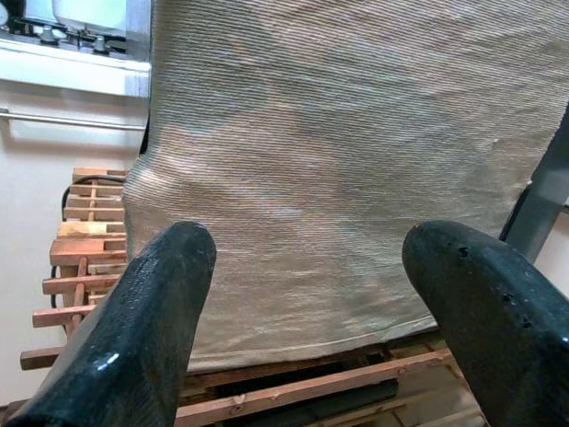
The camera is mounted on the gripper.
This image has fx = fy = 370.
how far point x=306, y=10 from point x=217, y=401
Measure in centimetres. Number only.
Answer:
26.3
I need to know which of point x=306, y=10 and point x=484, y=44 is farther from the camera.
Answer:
point x=484, y=44
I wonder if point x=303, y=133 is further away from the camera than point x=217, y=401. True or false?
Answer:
False
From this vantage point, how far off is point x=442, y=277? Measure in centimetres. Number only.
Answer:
8.4
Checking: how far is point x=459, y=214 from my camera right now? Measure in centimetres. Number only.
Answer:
29.1
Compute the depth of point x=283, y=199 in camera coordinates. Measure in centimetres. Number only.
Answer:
22.0
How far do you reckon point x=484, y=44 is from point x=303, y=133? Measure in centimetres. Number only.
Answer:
13.4
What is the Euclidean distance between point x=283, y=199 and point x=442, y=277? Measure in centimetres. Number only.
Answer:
14.2
